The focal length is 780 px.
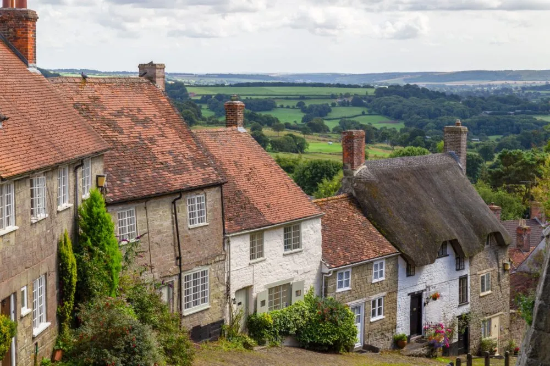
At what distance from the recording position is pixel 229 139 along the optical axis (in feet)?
105

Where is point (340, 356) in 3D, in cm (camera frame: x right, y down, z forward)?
(248, 654, 2923)

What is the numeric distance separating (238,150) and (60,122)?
36.7 ft

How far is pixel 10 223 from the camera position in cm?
1706

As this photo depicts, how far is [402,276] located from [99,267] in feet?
54.3

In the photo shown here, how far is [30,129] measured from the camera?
19.2 m

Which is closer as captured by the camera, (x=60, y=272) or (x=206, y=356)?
(x=60, y=272)

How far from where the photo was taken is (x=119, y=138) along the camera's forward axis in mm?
25359

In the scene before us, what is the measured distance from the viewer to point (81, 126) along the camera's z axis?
22453 mm

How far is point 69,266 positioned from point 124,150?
5990mm

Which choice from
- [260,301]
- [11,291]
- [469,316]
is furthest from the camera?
[469,316]

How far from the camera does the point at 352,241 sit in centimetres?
3253

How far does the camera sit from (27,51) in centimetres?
2239

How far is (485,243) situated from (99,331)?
23.8 metres

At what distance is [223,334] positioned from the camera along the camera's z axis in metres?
27.5

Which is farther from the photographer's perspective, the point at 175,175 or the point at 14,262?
the point at 175,175

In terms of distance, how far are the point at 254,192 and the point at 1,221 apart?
1439cm

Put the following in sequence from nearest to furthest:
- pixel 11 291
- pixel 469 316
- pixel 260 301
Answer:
1. pixel 11 291
2. pixel 260 301
3. pixel 469 316

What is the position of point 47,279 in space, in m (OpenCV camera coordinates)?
(-5.62, 2.39, 19.17)

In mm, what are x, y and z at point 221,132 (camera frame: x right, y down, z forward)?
(-2206, -2093, 31922)

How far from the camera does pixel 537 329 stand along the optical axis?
8195mm

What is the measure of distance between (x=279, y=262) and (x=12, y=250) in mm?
13889

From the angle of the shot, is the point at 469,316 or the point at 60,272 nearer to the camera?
the point at 60,272
